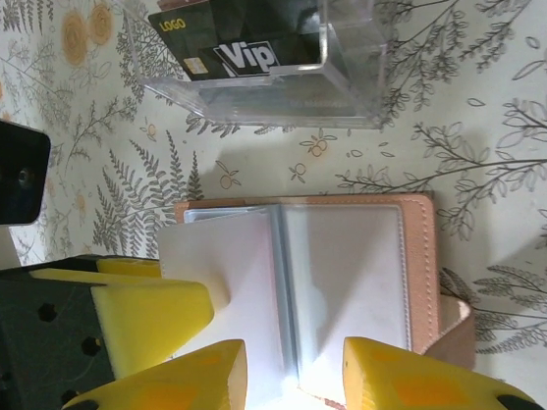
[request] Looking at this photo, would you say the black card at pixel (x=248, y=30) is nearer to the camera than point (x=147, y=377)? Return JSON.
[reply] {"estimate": false}
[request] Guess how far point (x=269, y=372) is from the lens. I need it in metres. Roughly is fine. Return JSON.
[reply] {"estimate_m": 0.18}
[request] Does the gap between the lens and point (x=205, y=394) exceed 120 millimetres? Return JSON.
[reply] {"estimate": false}
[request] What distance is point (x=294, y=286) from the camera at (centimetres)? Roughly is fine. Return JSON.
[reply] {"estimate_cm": 19}
